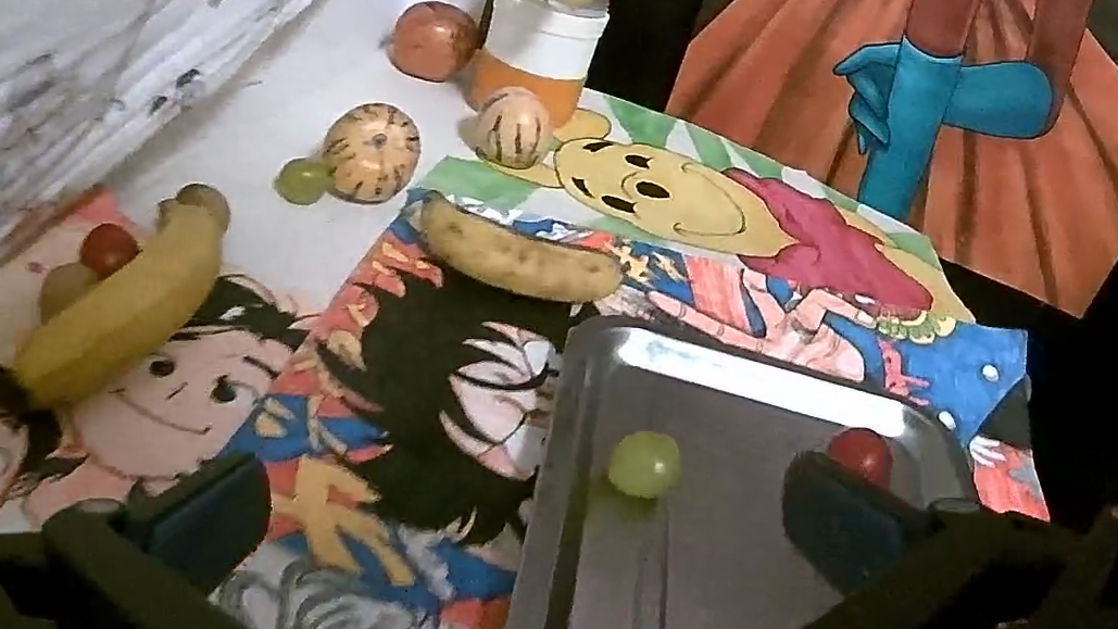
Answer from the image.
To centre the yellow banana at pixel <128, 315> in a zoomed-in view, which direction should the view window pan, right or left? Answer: Left.
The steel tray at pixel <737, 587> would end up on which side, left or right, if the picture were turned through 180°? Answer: Left.
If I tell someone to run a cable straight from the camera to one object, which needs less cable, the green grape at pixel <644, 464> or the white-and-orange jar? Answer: The green grape.
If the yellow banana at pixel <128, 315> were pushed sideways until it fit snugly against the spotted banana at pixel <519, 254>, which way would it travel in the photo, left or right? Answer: Right.
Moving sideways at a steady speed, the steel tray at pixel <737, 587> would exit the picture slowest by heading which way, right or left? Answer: Left.
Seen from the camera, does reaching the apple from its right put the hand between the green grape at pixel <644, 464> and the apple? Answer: Yes.
